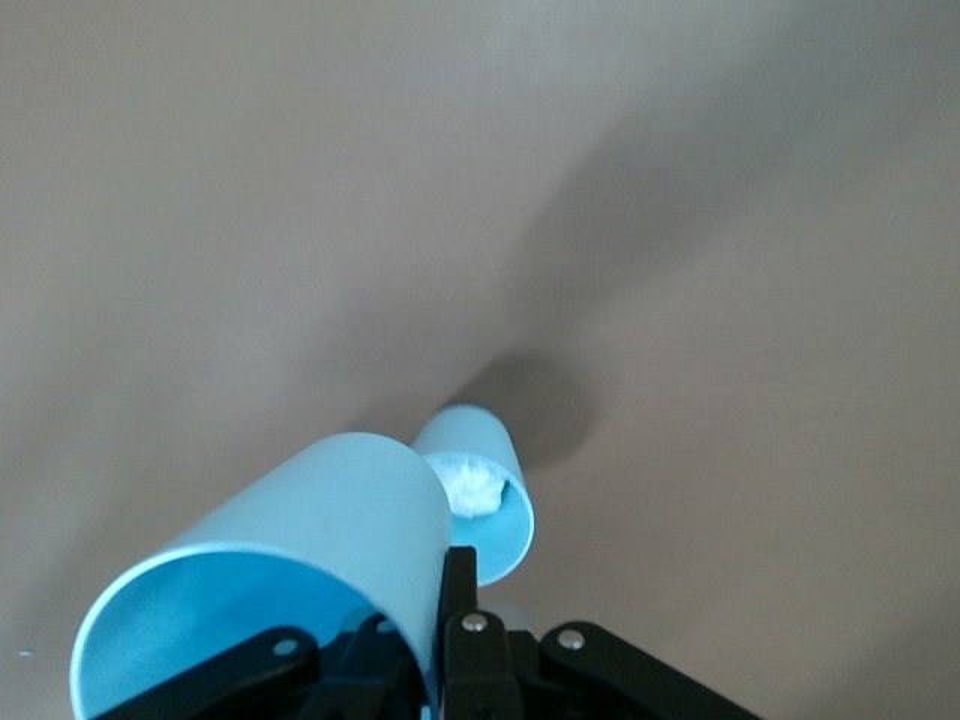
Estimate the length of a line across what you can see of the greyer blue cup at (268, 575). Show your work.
True size ≈ 6.7 cm
Opposite edges: (120, 576), (441, 575)
Apparent size = √((441 − 120)² + (576 − 575)²) = 321 px
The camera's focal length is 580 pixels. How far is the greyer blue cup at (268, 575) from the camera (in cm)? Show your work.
Depth = focal length × true size / apparent size = 580 × 6.7 / 321 = 12.1 cm
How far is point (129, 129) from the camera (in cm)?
30.1
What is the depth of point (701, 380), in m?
0.333
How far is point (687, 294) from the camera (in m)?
0.318
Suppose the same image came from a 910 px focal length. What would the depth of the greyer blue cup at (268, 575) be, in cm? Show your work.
Depth = focal length × true size / apparent size = 910 × 6.7 / 321 = 19.0 cm
